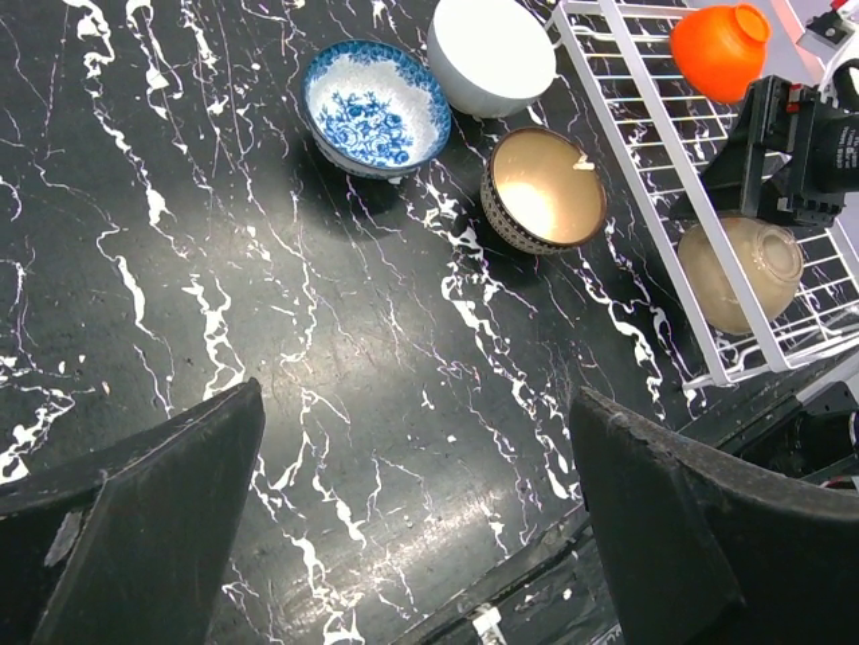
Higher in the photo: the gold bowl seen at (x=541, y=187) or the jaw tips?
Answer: The gold bowl seen at (x=541, y=187).
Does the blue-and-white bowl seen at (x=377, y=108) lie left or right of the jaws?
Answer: Left.
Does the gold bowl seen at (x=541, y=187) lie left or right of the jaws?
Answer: Right.
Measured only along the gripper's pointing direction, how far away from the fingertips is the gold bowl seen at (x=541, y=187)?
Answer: 319 millimetres.
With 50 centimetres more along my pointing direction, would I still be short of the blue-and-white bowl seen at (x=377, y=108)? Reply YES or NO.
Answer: NO.
